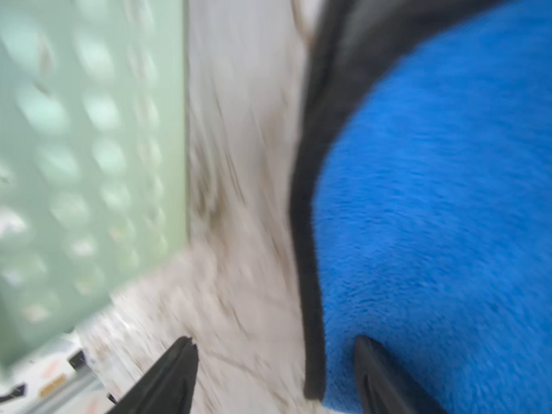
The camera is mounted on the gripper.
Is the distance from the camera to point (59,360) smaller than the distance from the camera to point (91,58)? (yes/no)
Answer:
No.
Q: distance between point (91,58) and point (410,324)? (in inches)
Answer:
4.9
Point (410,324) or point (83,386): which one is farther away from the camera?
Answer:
point (83,386)
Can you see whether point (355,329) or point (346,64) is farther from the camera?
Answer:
point (355,329)
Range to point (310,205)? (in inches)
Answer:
3.4
